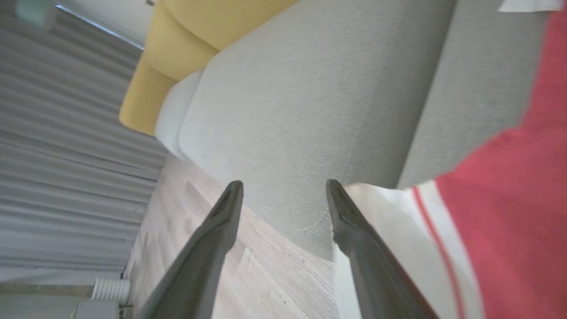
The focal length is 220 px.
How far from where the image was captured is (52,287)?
6.481ft

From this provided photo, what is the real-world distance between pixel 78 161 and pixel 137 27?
65.44 inches

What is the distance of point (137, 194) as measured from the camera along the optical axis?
281.6cm

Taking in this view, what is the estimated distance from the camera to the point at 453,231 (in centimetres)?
16.9

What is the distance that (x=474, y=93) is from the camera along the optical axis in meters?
0.191

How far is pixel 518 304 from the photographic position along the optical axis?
12.9 cm

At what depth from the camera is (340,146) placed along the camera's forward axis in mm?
331

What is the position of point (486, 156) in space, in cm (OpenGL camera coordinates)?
(16.3, 1.1, -16.8)

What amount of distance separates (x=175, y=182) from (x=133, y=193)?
1073 mm

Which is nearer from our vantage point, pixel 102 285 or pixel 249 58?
pixel 249 58

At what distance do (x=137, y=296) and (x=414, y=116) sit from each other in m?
2.720

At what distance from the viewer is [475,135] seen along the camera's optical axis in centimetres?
18.0

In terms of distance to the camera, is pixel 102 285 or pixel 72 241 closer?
pixel 102 285

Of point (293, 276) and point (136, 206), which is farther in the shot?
point (136, 206)

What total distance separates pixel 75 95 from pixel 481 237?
3.372 metres

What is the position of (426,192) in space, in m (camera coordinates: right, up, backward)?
(0.129, -0.020, -0.193)

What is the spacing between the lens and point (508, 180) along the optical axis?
0.153 metres

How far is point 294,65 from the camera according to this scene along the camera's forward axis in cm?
44.0

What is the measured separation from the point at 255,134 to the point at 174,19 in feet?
3.236

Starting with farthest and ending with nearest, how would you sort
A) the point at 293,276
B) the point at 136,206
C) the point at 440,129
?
the point at 136,206 → the point at 293,276 → the point at 440,129

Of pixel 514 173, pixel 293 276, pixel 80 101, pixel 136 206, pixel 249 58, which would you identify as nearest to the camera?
pixel 514 173

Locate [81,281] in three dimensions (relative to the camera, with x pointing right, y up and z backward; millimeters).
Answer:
(-2374, -1312, -2425)

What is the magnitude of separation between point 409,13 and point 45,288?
3290 millimetres
